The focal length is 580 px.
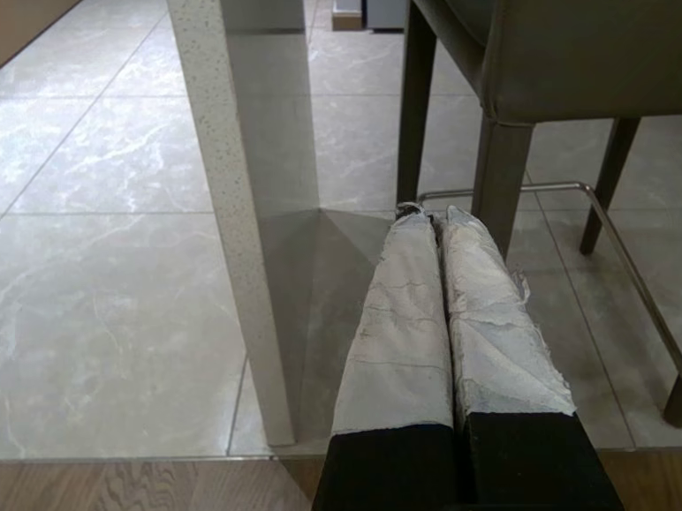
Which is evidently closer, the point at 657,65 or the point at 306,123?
the point at 657,65

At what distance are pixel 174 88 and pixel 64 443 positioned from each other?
1238 mm

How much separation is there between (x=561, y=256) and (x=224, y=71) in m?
0.893

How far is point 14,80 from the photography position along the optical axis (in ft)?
6.266

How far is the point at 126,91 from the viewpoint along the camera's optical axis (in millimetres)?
1819

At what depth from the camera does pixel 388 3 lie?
2099 mm

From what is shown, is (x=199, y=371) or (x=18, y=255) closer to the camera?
(x=199, y=371)

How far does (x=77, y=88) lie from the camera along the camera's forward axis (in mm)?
1851

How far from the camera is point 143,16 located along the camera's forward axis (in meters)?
2.328

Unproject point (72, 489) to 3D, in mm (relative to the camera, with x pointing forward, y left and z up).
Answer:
(826, 375, -329)

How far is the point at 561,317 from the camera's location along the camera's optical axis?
103.7 centimetres

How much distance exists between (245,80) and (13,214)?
1024mm

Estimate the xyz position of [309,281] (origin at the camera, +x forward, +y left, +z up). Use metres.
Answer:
(1.084, 0.057, -0.048)

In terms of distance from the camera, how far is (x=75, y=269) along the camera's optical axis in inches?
46.39

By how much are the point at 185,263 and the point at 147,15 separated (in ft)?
5.185

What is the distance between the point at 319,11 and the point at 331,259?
1511mm

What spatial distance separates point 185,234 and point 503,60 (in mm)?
922

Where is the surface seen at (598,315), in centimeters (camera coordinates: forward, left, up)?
(103.7, -48.0, -11.2)

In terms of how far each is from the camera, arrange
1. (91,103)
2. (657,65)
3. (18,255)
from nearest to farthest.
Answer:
(657,65) → (18,255) → (91,103)

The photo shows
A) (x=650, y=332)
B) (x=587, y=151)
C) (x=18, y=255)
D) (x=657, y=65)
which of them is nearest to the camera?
(x=657, y=65)

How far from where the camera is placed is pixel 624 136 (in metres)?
0.983

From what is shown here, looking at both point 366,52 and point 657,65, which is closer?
point 657,65

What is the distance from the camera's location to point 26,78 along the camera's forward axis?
1.920 m
